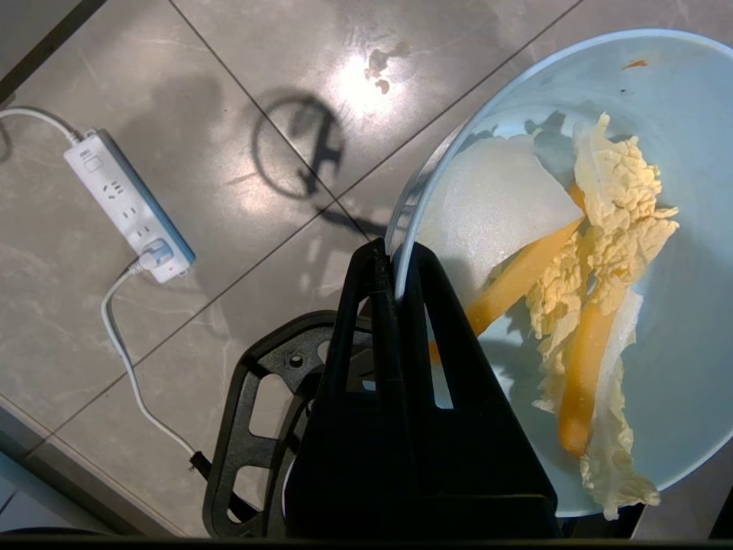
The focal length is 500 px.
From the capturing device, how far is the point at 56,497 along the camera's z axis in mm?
809

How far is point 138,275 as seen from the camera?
2.415ft

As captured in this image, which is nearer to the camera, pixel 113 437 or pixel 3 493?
pixel 3 493

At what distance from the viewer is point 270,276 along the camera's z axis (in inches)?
29.93

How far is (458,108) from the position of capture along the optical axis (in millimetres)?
712

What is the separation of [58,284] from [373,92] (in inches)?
21.30

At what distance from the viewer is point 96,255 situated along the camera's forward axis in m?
0.72

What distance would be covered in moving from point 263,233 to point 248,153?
117mm

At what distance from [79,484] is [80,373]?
0.23 m

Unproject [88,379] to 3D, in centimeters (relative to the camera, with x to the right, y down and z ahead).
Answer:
(-44.7, 16.8, 78.4)

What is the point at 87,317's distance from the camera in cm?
74.9

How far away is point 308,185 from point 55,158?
0.35 metres

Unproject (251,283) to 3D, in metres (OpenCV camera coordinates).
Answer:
(-0.176, 0.013, 0.760)

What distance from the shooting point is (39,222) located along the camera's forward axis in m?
0.69

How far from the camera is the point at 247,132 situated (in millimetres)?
686

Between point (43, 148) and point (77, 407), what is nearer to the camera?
point (43, 148)

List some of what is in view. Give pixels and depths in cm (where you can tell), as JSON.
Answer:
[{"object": "pale-blue dish", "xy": [724, 251]}, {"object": "white power strip", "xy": [128, 206], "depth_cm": 67.2}]

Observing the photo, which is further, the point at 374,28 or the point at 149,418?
the point at 149,418
